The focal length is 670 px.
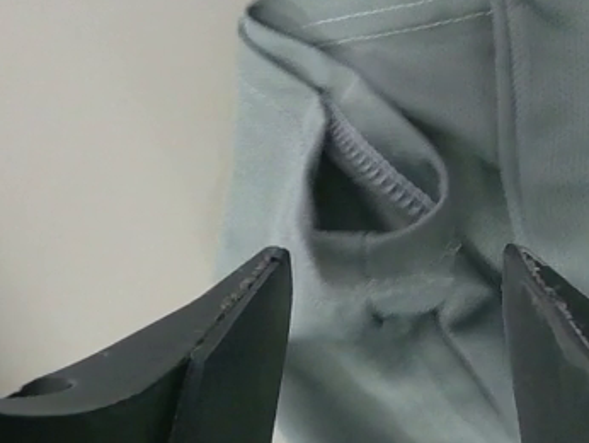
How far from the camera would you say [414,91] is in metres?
0.18

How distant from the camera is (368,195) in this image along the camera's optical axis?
193 millimetres

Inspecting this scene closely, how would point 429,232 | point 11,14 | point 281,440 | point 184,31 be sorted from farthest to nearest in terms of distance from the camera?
point 11,14
point 281,440
point 184,31
point 429,232

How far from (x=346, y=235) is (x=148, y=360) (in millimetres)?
109

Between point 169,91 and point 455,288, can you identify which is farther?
point 169,91

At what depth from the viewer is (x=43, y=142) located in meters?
0.30

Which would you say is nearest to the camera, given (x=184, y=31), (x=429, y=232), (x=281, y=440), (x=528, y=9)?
(x=528, y=9)

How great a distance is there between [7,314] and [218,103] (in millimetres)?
198

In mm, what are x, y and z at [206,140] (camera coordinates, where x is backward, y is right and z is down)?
(-236, -30, -28)

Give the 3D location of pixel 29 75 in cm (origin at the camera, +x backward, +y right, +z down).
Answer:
(-29.2, -11.0, -6.2)

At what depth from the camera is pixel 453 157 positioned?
17.7 cm

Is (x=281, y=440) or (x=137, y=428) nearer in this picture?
(x=137, y=428)

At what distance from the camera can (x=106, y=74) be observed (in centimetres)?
26.0

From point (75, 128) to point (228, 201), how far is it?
0.280 feet

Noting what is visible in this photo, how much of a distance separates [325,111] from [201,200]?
6.9 cm

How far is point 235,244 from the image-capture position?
24.0 centimetres

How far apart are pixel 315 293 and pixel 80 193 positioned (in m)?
0.14

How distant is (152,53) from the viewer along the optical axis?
0.791 ft

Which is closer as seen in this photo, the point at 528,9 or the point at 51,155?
the point at 528,9

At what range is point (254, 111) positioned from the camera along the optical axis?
0.714ft

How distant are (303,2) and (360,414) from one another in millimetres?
131

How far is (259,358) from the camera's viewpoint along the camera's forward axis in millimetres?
118

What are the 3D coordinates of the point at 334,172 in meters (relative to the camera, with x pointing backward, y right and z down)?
(-0.198, 0.012, -0.015)
